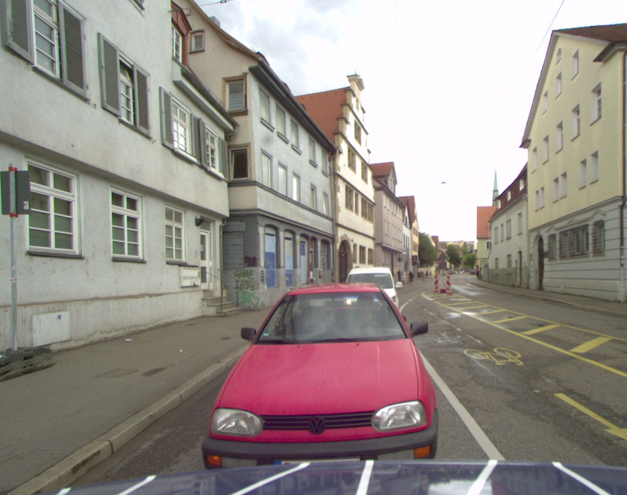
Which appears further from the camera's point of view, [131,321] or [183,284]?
[183,284]

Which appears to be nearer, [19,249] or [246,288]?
[19,249]

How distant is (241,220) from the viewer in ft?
49.3

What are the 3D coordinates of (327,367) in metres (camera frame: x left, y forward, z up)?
(-0.12, 2.96, -0.99)

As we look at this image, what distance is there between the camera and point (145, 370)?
252 inches

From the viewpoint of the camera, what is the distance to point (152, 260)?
10.3m

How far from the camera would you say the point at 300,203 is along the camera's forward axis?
762 inches

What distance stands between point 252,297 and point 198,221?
3.59 metres

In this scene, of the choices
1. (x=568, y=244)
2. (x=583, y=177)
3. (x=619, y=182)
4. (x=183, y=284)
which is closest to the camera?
(x=183, y=284)

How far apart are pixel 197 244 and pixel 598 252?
17.6 m

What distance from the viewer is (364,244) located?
3050 centimetres

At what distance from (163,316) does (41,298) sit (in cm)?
346

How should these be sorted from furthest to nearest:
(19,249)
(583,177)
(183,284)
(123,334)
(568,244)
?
(568,244), (583,177), (183,284), (123,334), (19,249)

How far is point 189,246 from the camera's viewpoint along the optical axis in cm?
1221

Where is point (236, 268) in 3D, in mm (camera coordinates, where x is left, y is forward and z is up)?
(2917, 15073, -874)

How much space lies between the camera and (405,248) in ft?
156

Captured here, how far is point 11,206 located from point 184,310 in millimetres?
6141

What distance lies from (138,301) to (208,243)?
445 centimetres

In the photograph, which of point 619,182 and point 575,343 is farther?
point 619,182

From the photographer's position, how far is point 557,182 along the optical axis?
20537 millimetres

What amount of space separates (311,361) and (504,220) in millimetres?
36015

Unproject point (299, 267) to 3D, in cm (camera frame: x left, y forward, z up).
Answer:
(56, 1855, -103)

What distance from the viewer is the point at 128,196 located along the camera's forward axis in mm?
9635
